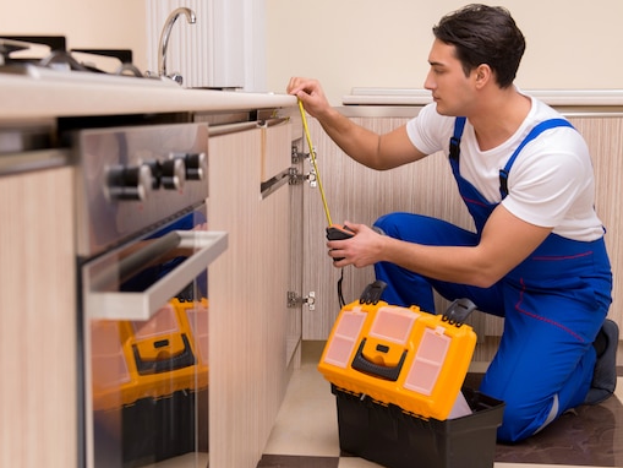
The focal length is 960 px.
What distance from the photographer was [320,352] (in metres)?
3.07

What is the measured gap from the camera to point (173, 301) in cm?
110

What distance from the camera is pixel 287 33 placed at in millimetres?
3489

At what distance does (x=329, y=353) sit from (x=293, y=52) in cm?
164

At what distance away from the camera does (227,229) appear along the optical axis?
1514mm

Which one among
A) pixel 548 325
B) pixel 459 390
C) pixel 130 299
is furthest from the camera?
pixel 548 325

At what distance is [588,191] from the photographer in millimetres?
2379

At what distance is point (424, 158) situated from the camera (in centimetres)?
278

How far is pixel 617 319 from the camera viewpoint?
2858 millimetres

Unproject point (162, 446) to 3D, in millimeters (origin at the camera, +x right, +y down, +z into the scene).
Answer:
(-171, 244, 1106)

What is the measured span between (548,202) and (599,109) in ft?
2.44

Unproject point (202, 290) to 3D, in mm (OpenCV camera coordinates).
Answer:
(-147, 77, 1302)

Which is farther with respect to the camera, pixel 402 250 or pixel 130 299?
pixel 402 250

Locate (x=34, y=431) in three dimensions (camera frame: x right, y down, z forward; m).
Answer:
(-0.22, 0.15, 0.75)

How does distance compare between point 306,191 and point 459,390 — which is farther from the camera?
point 306,191

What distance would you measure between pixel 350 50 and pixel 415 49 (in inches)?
9.2

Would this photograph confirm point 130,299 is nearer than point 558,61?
Yes

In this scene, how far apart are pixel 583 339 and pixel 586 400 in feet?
0.79

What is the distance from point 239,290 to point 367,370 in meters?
0.51

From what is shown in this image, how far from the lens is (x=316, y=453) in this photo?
2.26m

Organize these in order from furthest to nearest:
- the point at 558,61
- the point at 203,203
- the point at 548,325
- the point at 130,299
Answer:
the point at 558,61
the point at 548,325
the point at 203,203
the point at 130,299

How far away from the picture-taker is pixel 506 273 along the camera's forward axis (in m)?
2.33

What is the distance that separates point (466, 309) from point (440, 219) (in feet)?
2.54
